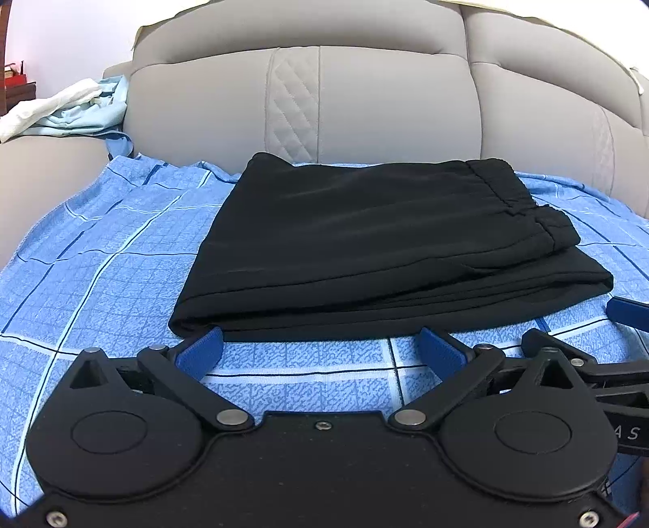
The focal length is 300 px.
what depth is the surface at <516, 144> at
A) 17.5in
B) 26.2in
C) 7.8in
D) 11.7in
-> A
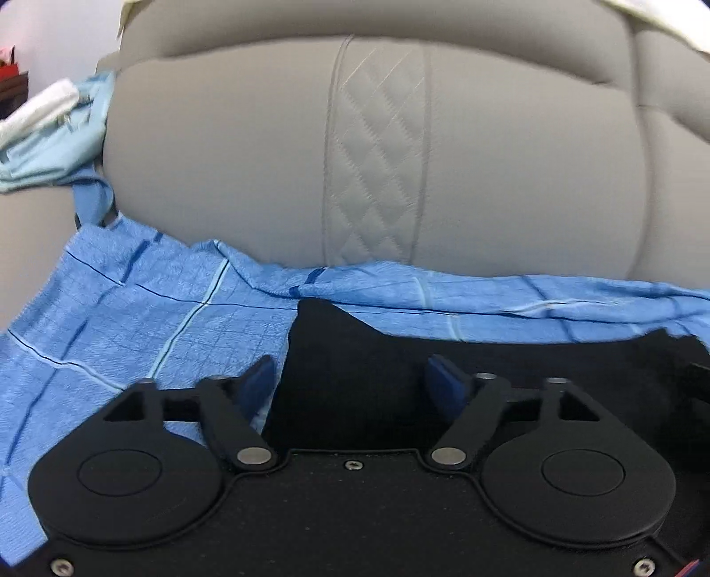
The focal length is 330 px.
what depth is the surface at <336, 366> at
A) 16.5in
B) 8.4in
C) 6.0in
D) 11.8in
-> C
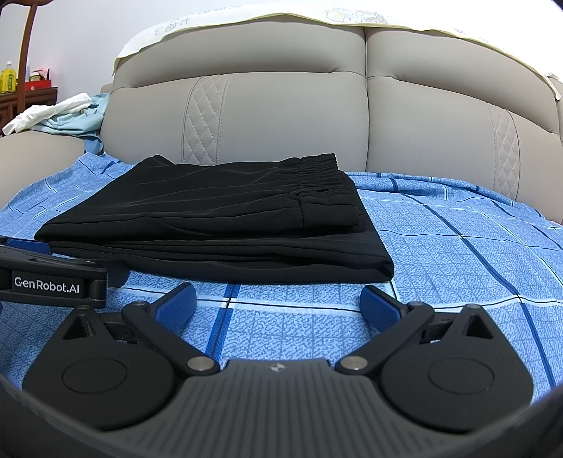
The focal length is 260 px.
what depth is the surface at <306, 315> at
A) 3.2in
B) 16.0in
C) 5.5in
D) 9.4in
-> C
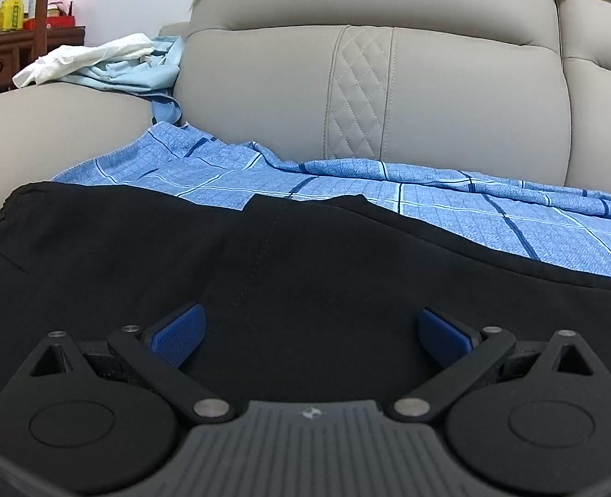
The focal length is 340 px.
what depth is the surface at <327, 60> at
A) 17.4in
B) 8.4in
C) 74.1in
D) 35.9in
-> A
